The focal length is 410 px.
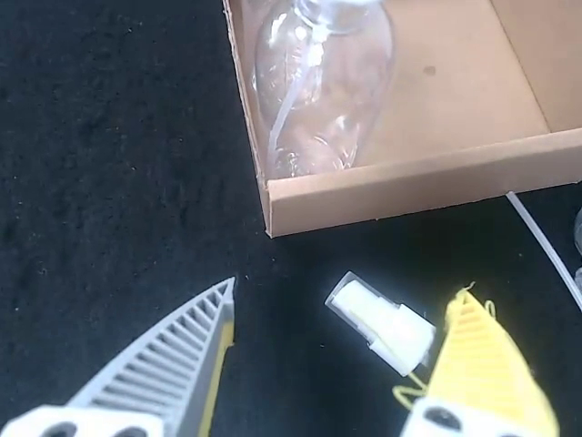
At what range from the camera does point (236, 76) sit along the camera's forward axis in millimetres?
218

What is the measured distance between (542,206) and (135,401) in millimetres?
200

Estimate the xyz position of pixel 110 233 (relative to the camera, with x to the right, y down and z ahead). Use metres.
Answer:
(-0.077, 0.009, 0.190)

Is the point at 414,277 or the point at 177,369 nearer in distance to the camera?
the point at 177,369

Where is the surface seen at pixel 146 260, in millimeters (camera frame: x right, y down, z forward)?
(-60, 21, 186)

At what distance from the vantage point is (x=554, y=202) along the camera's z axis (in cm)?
20.2

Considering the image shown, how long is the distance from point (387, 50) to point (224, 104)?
0.313ft

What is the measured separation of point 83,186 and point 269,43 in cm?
12.1

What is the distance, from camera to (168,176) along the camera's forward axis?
200mm

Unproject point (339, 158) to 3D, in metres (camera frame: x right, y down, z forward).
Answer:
(0.030, -0.027, 0.207)

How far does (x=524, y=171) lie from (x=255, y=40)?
148 millimetres

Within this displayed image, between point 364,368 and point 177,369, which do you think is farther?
point 364,368

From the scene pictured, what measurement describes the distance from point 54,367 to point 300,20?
202mm

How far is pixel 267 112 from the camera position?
0.213m

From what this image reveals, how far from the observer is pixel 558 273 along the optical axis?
0.624 ft

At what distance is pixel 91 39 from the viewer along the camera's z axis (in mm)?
224

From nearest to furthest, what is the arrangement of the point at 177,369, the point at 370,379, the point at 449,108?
the point at 177,369, the point at 370,379, the point at 449,108

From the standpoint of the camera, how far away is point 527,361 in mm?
178

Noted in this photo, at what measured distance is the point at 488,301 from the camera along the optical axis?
0.185 meters

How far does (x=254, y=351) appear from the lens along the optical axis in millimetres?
176

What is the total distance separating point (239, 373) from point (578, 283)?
0.514 ft

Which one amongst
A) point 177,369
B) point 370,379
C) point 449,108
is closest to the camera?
point 177,369

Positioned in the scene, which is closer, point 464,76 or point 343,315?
point 343,315
